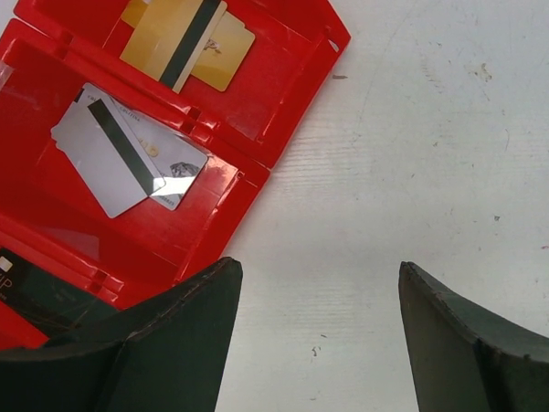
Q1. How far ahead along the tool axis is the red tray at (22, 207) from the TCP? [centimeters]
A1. Close to 9.8cm.

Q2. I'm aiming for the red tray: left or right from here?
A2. From what I can see, left.

